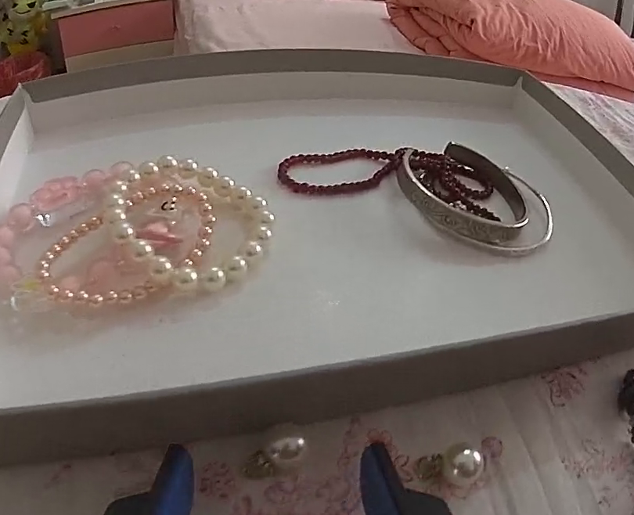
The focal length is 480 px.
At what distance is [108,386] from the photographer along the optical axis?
0.138 meters

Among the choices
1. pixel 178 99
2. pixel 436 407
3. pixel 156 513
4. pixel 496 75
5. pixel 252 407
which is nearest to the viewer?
pixel 156 513

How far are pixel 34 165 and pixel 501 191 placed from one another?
24.1 centimetres

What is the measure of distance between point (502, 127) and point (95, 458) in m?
0.296

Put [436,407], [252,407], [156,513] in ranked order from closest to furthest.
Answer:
1. [156,513]
2. [252,407]
3. [436,407]

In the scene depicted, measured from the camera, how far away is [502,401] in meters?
0.151

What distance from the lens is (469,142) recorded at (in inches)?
10.70

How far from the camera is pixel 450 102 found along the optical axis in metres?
0.303

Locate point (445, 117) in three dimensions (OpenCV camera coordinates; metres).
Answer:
(0.081, -0.090, 0.289)

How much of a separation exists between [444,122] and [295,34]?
109.6 centimetres

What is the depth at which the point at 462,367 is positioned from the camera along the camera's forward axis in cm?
13.3

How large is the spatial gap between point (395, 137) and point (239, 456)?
194 mm

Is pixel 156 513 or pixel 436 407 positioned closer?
pixel 156 513

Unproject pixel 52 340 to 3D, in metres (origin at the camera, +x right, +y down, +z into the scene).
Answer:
(-0.091, 0.026, 0.146)

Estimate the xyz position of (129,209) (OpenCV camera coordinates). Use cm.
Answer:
(-7.1, -2.0, 17.6)

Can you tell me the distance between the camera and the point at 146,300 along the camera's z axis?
0.534 ft

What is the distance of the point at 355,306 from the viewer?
17.2 cm

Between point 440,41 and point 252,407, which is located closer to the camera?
point 252,407

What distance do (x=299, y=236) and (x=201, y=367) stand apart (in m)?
0.071

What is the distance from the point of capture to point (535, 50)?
1.034m

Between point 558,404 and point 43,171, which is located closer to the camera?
point 558,404

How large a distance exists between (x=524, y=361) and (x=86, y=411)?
0.131 meters

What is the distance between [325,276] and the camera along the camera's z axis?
0.181 metres
